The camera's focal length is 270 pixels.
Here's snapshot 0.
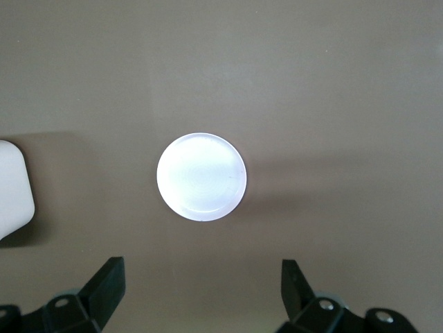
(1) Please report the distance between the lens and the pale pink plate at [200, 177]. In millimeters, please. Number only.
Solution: 561
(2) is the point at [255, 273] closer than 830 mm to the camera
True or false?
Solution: True
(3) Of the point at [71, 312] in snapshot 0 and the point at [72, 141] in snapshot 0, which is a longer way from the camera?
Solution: point at [72, 141] in snapshot 0
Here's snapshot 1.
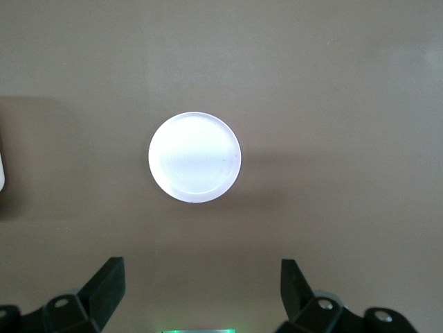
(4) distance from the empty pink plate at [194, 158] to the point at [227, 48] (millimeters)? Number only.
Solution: 222
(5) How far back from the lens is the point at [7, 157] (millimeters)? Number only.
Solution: 547
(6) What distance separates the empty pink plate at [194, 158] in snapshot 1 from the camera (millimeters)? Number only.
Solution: 551
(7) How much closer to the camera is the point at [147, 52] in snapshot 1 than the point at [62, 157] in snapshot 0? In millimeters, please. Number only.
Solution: 77
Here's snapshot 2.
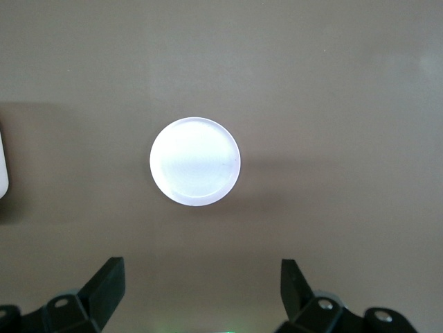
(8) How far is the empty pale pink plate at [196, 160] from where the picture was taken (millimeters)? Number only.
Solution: 562
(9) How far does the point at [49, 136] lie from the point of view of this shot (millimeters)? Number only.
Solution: 549
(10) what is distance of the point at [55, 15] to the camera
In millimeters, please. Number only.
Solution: 505
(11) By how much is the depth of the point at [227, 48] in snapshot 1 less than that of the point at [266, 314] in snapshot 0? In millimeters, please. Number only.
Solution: 98
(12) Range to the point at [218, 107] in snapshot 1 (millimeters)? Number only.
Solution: 533
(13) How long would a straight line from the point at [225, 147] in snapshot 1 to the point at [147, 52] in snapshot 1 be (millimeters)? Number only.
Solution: 235
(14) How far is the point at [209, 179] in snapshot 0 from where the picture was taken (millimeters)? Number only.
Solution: 560
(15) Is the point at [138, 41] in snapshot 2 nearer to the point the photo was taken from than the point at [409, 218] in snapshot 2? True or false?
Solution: True
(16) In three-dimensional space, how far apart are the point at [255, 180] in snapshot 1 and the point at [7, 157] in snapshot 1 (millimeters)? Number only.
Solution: 516
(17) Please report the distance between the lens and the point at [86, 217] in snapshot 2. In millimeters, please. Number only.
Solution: 587
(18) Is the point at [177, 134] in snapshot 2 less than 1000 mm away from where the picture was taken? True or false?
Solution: True
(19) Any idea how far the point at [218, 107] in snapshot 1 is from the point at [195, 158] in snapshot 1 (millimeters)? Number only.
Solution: 113
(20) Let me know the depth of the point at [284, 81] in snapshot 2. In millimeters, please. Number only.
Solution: 537
